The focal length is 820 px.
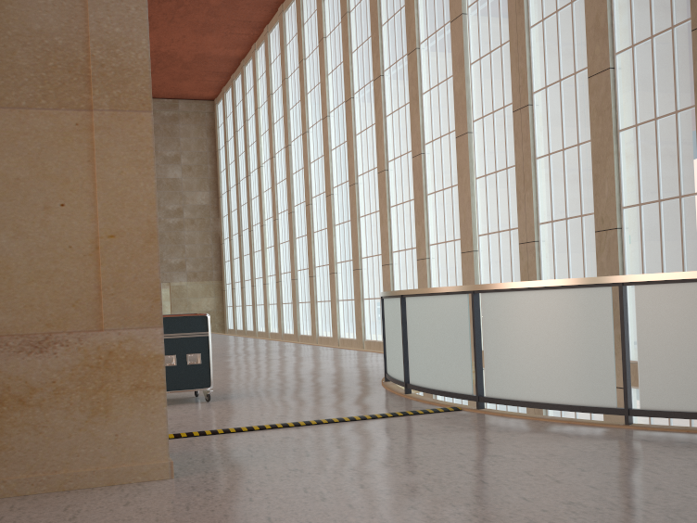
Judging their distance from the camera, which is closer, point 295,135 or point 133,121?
point 133,121

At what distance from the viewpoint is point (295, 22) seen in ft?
137

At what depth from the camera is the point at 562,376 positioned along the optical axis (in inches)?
400

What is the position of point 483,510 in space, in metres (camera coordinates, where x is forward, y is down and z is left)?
(6.06, 1.87, -1.01)

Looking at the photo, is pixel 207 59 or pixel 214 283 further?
pixel 214 283

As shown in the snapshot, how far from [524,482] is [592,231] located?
1307 centimetres

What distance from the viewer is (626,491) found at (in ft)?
21.0

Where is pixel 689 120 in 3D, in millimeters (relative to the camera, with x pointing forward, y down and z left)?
(16070, -2737, -6618)

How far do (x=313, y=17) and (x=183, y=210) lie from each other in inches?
1035

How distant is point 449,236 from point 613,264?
27.5ft

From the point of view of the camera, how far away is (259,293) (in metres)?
51.5

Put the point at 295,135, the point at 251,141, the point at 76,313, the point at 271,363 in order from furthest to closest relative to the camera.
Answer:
the point at 251,141 > the point at 295,135 > the point at 271,363 > the point at 76,313

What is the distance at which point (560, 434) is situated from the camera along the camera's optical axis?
9187 mm

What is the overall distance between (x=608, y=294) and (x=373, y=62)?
76.1 feet

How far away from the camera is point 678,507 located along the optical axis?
19.3 ft

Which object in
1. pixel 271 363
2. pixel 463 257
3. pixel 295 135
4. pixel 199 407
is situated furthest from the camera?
pixel 295 135

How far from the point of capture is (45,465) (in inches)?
293

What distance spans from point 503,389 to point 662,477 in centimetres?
415

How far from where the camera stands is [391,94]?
30170mm

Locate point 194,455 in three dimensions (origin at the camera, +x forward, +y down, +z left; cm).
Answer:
(895, 214, 170)

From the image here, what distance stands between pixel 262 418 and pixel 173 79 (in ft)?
159

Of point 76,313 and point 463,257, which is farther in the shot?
point 463,257

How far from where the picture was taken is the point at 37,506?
22.6 feet
